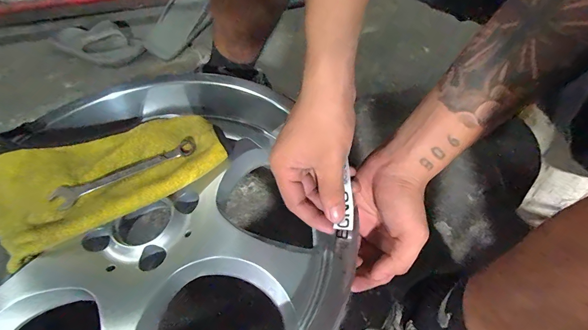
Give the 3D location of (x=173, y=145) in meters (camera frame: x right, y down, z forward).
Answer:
(-0.147, -0.024, 0.387)

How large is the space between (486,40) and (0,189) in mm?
491

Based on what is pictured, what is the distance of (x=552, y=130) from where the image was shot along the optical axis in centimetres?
43.5

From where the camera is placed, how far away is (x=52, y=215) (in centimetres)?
32.6

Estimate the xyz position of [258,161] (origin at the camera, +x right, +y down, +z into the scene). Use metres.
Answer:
(-0.044, -0.004, 0.391)

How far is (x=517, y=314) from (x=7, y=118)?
3.262ft

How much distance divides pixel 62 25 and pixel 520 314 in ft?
3.894

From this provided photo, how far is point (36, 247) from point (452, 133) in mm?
406

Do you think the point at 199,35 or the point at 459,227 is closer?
the point at 459,227

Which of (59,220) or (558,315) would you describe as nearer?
(558,315)

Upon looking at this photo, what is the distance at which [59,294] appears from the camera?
302 millimetres

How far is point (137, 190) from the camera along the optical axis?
0.341 meters

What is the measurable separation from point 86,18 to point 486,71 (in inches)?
41.99

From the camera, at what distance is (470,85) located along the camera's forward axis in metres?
0.265

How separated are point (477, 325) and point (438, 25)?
2.422ft

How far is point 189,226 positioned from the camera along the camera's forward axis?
13.49 inches

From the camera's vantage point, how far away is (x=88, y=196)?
34.2cm

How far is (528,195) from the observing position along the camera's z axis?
19.45 inches

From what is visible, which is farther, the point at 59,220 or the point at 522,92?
the point at 59,220

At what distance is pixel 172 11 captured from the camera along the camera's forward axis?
849 millimetres

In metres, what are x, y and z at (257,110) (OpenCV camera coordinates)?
(-0.062, -0.092, 0.534)

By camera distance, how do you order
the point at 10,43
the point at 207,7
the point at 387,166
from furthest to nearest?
the point at 10,43, the point at 207,7, the point at 387,166

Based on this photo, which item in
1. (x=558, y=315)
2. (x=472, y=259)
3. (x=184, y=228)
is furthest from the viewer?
(x=472, y=259)
